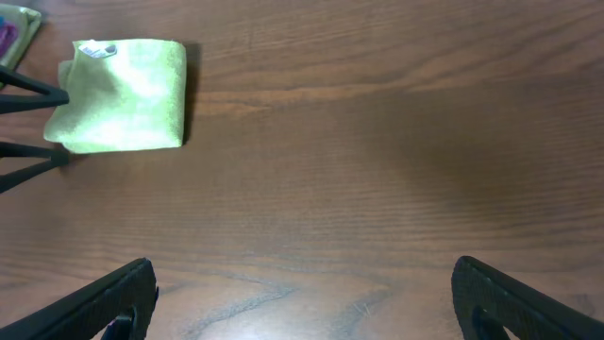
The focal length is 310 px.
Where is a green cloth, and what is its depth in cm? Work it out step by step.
Position in the image: (123, 114)
Edges: (115, 41), (115, 150)
Apparent size = 150 − 41 = 109 px
True size ≈ 12.6 cm
Depth = focal length × true size ÷ apparent size = 310 × 12.6 ÷ 109 = 35.8 cm
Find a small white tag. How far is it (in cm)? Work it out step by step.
Position in the image: (97, 50)
Edges: (80, 45), (114, 54)
Apparent size = √((114 − 80)² + (54 − 45)²) = 35 px
True size ≈ 4.2 cm
Depth = focal length × true size ÷ apparent size = 310 × 4.2 ÷ 35 = 37.2 cm
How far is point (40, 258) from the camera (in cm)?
34.9
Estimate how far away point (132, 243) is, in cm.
32.4
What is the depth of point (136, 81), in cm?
34.0
